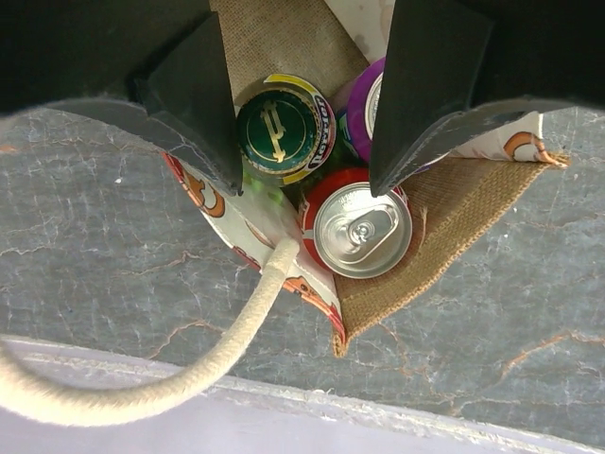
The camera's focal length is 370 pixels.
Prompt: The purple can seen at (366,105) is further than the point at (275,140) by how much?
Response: About 6.9 centimetres

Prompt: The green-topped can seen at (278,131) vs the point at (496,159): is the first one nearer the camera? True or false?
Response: True

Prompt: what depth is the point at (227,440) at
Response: About 29.4 centimetres

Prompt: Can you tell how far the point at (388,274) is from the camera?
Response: About 19.9 centimetres

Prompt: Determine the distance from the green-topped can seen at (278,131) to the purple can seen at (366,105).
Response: About 8.5 centimetres

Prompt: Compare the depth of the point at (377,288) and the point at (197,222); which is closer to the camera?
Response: The point at (377,288)

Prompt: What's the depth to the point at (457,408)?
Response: About 36.9 centimetres

